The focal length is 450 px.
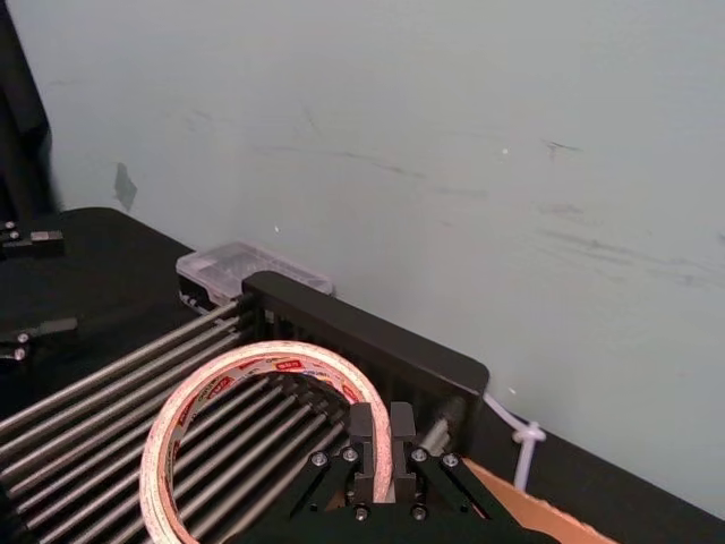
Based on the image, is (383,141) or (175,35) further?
(175,35)

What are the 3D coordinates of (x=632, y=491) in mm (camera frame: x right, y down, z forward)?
(191, 152, 316)

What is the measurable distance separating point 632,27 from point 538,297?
18.1 cm

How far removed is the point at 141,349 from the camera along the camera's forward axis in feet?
0.996

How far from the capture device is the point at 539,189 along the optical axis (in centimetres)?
31.0

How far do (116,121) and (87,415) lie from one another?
0.501 meters

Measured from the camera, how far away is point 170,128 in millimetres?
562

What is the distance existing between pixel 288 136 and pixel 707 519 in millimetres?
456

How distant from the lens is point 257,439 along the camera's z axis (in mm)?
330

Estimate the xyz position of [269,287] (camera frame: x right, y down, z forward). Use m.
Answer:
(-0.079, 0.007, 0.367)

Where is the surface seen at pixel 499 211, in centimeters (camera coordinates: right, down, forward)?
(10.0, -5.0, 33.4)

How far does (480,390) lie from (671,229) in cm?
15.2

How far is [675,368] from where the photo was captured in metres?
0.297

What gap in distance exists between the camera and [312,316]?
33.6 centimetres

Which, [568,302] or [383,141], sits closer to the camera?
[568,302]

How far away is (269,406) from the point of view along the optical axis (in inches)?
14.14

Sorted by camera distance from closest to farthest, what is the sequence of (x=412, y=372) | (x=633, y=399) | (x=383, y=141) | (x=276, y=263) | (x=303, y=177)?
(x=412, y=372) < (x=633, y=399) < (x=383, y=141) < (x=303, y=177) < (x=276, y=263)

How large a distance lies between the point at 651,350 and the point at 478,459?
5.67 inches

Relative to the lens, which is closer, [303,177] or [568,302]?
[568,302]

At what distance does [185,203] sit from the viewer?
600mm

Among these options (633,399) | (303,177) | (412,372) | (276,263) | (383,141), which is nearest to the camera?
(412,372)

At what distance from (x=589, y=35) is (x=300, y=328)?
279 mm

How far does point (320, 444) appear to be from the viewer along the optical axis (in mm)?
319
